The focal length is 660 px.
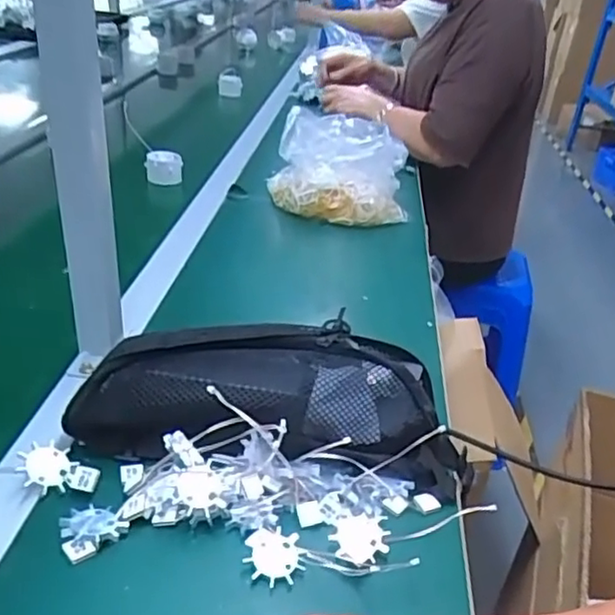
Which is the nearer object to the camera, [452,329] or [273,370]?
[273,370]

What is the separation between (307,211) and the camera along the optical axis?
930 millimetres

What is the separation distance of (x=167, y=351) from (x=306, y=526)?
16.7 centimetres

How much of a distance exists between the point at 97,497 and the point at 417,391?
246mm

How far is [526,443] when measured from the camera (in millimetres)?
1641

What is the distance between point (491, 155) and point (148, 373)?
90.2 cm

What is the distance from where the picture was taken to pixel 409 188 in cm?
118.1

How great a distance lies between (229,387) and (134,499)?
4.07 inches

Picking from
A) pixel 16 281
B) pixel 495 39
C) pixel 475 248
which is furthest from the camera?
pixel 475 248

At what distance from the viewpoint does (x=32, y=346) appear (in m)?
0.996

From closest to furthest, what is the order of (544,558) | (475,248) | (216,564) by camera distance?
(216,564) → (544,558) → (475,248)

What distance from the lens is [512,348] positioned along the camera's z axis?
146.8 centimetres

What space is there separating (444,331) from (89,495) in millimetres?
545

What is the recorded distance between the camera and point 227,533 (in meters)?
0.440

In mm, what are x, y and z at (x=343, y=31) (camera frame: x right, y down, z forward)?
(98, -721, 1798)

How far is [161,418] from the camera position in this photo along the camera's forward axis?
0.482 m

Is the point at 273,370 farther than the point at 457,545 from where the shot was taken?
Yes

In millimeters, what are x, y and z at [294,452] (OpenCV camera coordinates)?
(-9, 109, 490)

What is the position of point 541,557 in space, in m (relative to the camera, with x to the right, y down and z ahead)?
(0.313, 0.334, 0.842)

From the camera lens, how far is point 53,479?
45.4 cm

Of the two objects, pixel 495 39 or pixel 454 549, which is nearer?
pixel 454 549

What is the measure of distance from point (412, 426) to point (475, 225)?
83.7 centimetres

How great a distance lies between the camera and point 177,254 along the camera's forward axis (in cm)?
90.9
